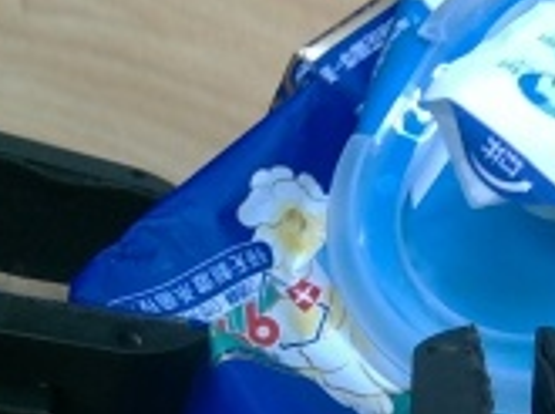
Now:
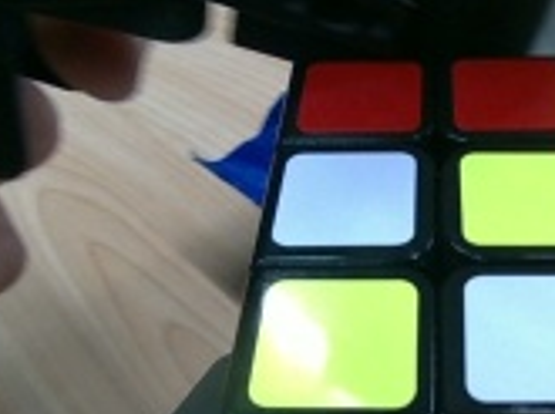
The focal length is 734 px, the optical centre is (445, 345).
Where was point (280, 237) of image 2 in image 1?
moved
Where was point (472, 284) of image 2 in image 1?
out of view
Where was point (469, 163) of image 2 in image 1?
out of view
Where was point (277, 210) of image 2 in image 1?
moved
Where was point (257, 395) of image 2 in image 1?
out of view
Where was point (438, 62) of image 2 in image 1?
moved
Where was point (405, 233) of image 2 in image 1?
out of view
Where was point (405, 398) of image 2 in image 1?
out of view
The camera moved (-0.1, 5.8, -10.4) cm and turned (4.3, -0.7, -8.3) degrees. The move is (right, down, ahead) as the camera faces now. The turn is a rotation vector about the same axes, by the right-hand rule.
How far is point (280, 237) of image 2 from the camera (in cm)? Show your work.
In image 1: it moved, so can't triangulate
Depth by eye ≈ 6.6 cm
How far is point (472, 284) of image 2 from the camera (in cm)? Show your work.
In image 1: out of view, so can't triangulate
Depth by eye ≈ 6.4 cm
